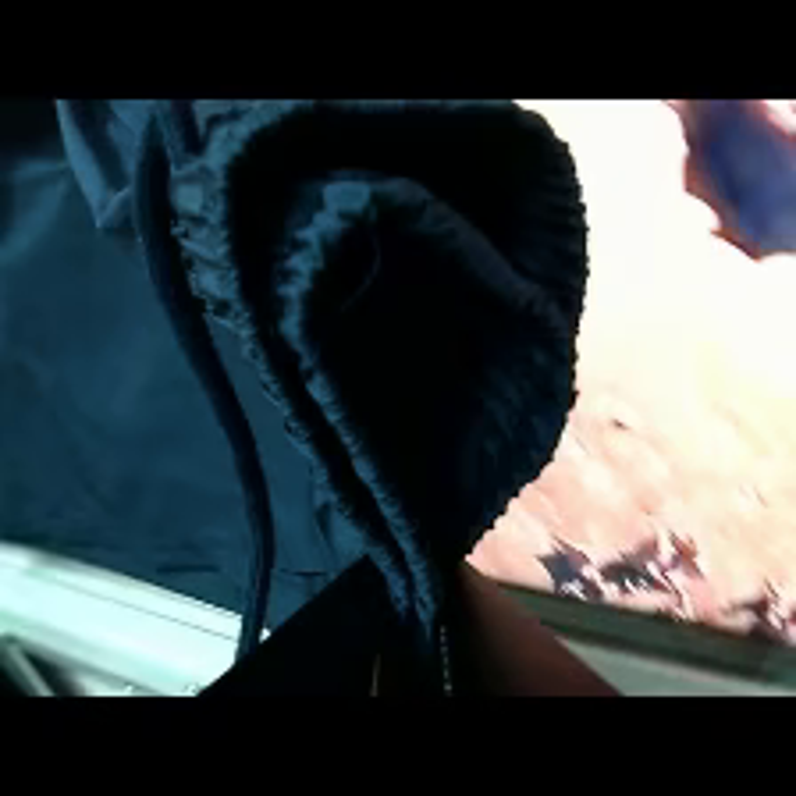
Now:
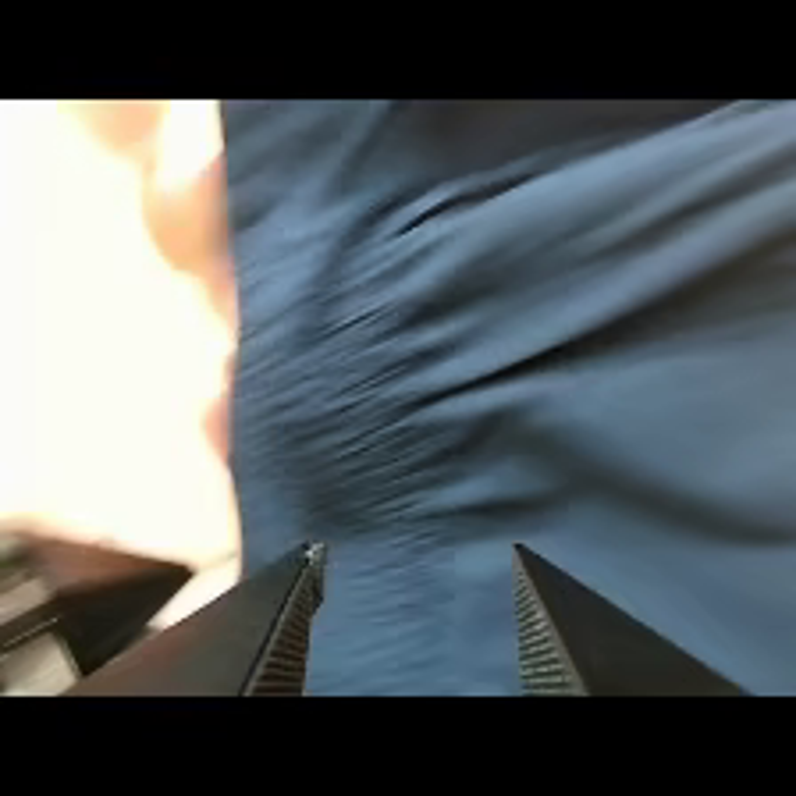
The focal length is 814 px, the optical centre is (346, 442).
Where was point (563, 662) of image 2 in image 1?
on the gripper
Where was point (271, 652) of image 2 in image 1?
on the gripper
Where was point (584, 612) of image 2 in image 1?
on the gripper
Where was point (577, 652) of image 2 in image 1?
on the gripper
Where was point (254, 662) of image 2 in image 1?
on the gripper
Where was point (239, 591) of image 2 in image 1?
on the gripper
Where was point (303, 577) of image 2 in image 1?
on the gripper
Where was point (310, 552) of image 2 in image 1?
on the gripper
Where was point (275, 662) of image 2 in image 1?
on the gripper
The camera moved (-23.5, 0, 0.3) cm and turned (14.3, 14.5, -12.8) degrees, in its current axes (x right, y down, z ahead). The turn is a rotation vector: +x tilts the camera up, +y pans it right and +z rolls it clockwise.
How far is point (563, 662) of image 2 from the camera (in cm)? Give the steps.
Same point in image 1: it moves with the camera, so can't triangulate
Depth by eye ≈ 12.7 cm
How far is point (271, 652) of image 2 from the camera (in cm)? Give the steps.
Same point in image 1: it moves with the camera, so can't triangulate
Depth by eye ≈ 13.0 cm
